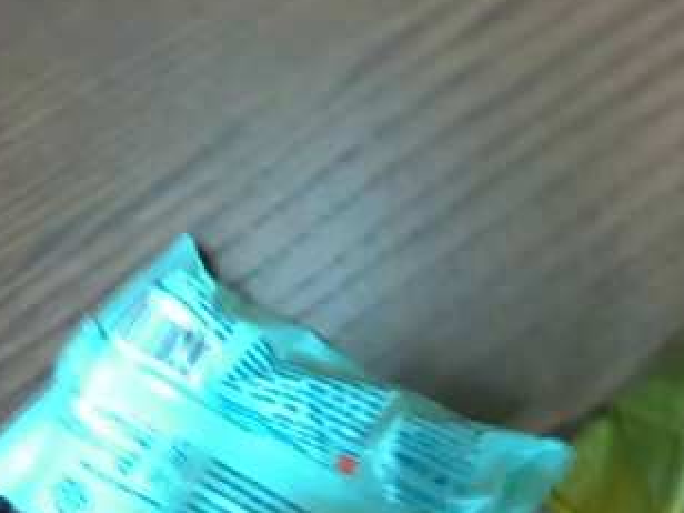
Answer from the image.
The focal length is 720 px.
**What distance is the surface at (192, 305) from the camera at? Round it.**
From the viewpoint of this photo, the surface at (192, 305) is 19 centimeters away.

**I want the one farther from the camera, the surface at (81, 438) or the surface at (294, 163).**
Of the surface at (81, 438) and the surface at (294, 163), the one sitting further away is the surface at (294, 163).

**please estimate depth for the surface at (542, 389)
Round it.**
The surface at (542, 389) has a depth from the camera of 20 centimeters.

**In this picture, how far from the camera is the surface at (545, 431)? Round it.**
The surface at (545, 431) sits 20 centimeters from the camera.

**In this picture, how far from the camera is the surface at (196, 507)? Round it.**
The surface at (196, 507) lies at roughly 17 centimeters from the camera.

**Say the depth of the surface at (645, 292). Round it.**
The camera is separated from the surface at (645, 292) by 20 centimeters.

